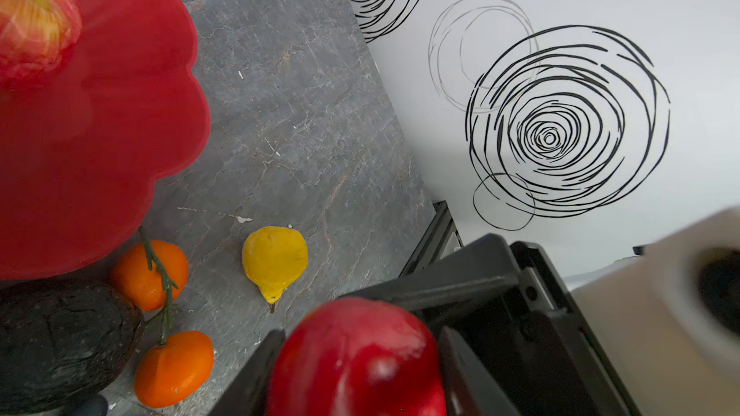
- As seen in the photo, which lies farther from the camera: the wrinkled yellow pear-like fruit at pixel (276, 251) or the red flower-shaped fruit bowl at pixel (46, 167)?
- the wrinkled yellow pear-like fruit
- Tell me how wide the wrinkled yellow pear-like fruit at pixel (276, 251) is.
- 5.5 centimeters
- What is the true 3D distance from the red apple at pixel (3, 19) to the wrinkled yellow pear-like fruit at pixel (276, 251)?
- 20.2 centimeters
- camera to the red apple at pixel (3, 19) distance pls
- 14.8 centimeters
